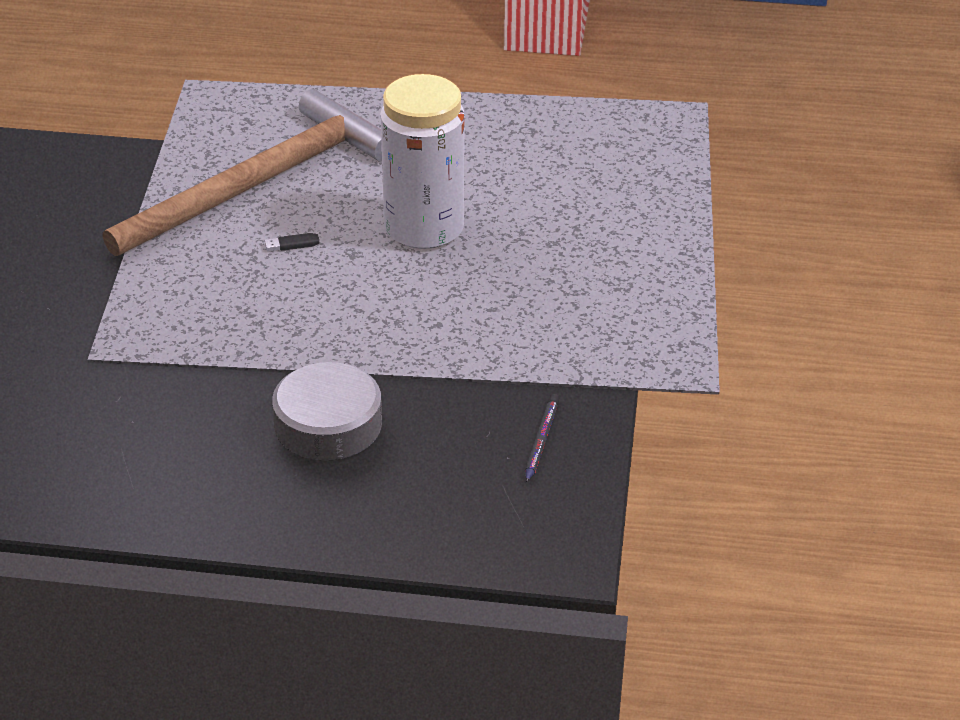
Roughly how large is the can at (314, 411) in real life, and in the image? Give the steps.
True size ≈ 8.3 cm
Edge pixels: (273, 414), (380, 407)
Size in pixels = √((380 − 273)² + (414 − 407)²) = 107 px
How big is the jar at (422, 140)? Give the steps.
True size ≈ 15.2 cm
Edge pixels: (422, 74), (422, 248)
Size in pixels = 248 − 74 = 174 px
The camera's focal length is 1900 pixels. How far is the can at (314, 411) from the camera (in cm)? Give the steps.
Depth = focal length × true size ÷ size in pixels = 1900 × 8.3 ÷ 107 = 147.4 cm
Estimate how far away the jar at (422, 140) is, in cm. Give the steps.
Depth = focal length × true size ÷ size in pixels = 1900 × 15.2 ÷ 174 = 166.0 cm
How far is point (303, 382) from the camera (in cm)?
149.5
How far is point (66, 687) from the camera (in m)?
1.234
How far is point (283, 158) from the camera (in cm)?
175.2
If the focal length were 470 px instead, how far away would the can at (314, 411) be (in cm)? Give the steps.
Depth = focal length × true size ÷ size in pixels = 470 × 8.3 ÷ 107 = 36.5 cm
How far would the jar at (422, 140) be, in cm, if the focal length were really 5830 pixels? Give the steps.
Depth = focal length × true size ÷ size in pixels = 5830 × 15.2 ÷ 174 = 509.3 cm
